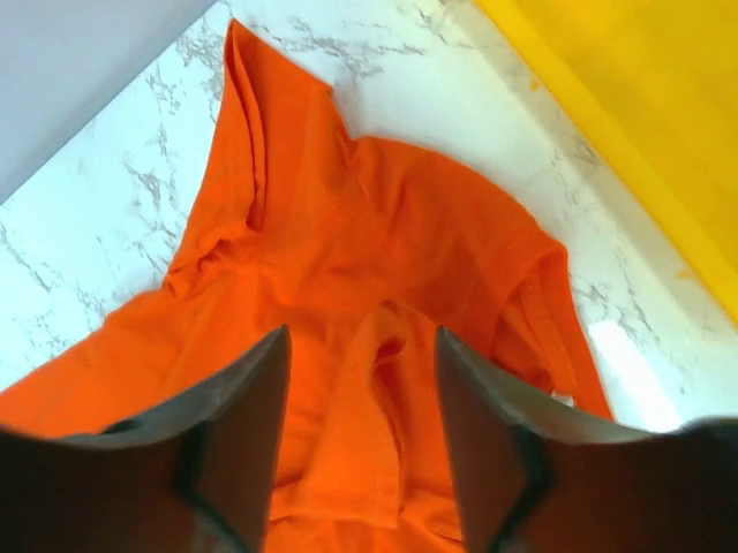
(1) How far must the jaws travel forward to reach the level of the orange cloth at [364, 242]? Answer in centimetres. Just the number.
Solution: 11.6
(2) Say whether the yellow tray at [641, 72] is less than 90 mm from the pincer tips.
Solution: no
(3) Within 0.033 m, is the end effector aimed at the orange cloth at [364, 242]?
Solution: no
